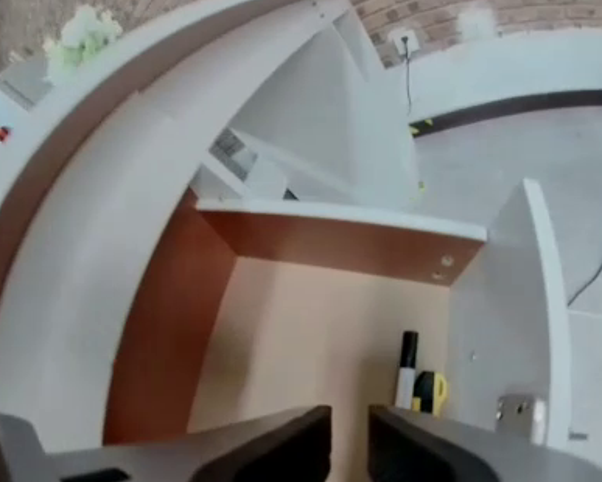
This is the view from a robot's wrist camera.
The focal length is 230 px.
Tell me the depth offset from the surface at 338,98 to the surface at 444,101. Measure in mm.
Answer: Something like 274 millimetres.
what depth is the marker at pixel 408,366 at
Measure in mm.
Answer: Looks like 176 millimetres.
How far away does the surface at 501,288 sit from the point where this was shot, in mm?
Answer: The surface at 501,288 sits about 112 millimetres away.
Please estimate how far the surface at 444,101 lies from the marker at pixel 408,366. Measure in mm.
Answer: roughly 1175 millimetres
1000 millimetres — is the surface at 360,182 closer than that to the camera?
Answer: Yes
